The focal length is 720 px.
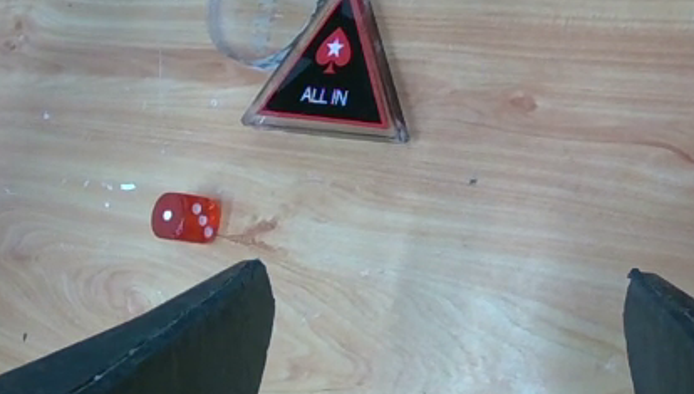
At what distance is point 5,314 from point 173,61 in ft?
0.454

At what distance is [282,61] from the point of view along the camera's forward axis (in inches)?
10.93

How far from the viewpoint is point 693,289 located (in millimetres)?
184

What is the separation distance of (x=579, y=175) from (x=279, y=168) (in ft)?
0.377

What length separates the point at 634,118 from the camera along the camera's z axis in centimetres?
20.1

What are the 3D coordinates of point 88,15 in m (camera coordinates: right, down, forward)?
(-0.117, -0.084, 0.357)

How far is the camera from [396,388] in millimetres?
231

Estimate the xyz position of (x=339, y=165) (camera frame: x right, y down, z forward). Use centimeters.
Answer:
(-0.1, -1.1, 26.0)

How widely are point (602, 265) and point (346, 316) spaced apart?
90 millimetres

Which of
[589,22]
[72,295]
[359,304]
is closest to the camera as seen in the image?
[589,22]

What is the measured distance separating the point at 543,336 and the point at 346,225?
0.265 feet

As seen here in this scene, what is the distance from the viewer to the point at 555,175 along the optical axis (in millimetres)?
213

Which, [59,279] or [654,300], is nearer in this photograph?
[654,300]

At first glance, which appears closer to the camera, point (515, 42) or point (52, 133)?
point (515, 42)

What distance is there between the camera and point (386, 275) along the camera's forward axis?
241 mm

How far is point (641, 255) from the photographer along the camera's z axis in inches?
7.62

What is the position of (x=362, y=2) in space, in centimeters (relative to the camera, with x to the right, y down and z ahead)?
(0.7, -7.0, 26.0)

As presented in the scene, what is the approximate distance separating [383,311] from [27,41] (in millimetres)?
245

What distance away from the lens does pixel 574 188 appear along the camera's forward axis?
20.8 centimetres

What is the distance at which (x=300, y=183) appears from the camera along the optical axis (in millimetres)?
268

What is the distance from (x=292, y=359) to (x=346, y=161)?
0.234 feet

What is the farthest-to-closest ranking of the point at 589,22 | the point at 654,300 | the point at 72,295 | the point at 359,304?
the point at 72,295 > the point at 359,304 > the point at 589,22 > the point at 654,300

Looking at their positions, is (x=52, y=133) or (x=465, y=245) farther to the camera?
(x=52, y=133)
